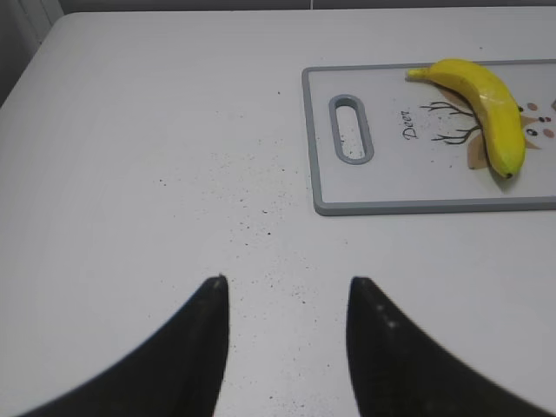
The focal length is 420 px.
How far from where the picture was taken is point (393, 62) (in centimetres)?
55.2

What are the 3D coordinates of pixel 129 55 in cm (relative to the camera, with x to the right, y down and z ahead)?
(-20.3, -18.7, 57.4)

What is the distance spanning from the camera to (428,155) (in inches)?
17.35

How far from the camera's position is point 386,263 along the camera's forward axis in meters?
0.371

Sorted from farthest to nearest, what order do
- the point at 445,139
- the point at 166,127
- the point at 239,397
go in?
the point at 166,127, the point at 445,139, the point at 239,397

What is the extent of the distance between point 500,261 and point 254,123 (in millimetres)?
284

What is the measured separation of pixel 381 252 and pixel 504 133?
0.562ft

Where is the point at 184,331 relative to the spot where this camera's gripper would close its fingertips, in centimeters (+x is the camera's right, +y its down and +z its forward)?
(-2.2, -0.5, -3.3)

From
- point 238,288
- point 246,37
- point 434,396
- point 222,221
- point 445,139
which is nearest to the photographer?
point 434,396

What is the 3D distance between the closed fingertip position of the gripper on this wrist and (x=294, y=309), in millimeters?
234

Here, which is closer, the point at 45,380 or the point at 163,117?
the point at 45,380

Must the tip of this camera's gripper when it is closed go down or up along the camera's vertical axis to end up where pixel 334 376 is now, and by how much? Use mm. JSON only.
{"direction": "down", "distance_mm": 100}

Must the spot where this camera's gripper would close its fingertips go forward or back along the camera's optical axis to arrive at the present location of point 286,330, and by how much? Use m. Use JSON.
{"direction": "forward", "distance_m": 0.216}

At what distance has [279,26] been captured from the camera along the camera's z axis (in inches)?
24.10

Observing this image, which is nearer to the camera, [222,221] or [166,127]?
[222,221]

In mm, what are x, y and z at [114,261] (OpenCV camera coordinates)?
(-146, 58, 377)

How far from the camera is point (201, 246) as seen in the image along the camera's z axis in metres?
0.385

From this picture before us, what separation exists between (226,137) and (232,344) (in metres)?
0.230

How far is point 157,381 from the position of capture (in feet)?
0.228

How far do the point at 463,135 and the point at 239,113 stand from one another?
24.8cm

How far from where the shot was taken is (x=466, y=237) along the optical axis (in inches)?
15.21

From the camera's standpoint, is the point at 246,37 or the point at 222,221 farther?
the point at 246,37

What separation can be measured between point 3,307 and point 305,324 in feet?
0.811

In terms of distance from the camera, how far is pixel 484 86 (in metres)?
0.457

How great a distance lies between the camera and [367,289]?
109mm

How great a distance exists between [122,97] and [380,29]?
14.24 inches

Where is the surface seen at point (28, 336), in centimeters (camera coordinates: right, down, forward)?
(-19.7, 11.0, 33.6)
